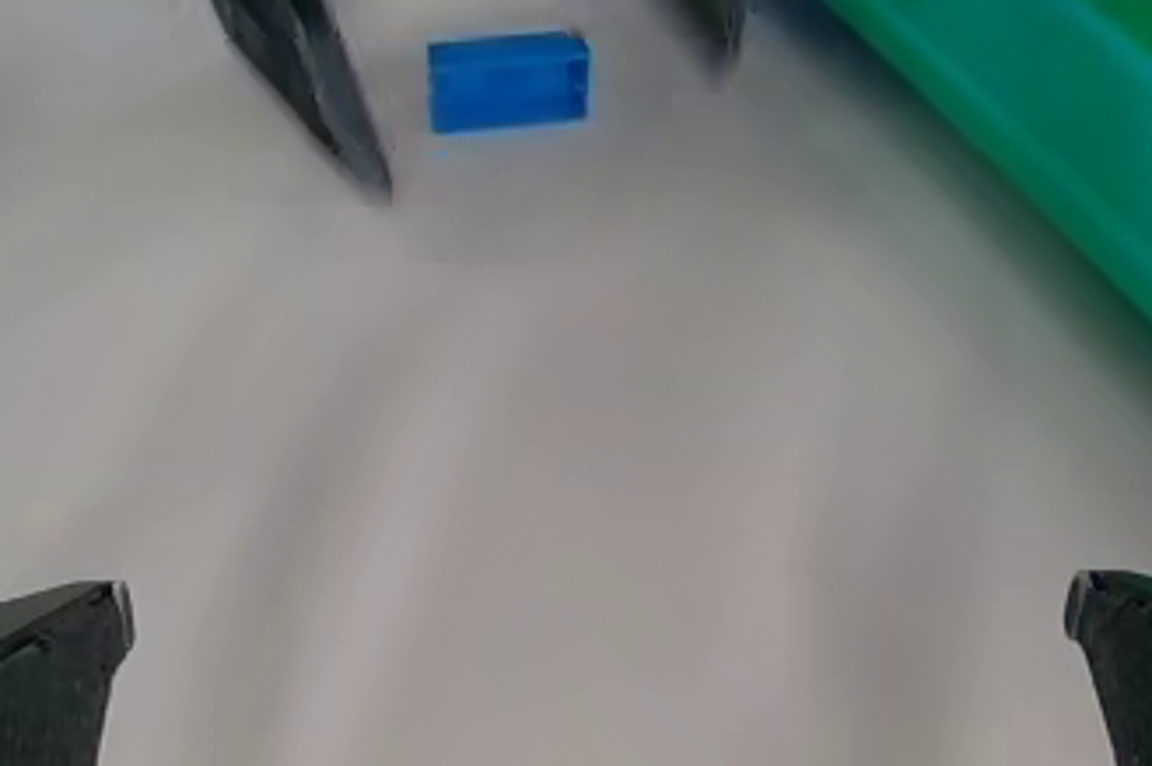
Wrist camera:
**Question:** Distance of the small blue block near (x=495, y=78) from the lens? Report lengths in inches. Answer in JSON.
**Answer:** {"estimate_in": 10.5}

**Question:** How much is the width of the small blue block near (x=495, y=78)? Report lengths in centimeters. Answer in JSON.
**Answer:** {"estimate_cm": 1.7}

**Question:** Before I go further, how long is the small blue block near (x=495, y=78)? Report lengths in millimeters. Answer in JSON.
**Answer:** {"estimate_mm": 31}

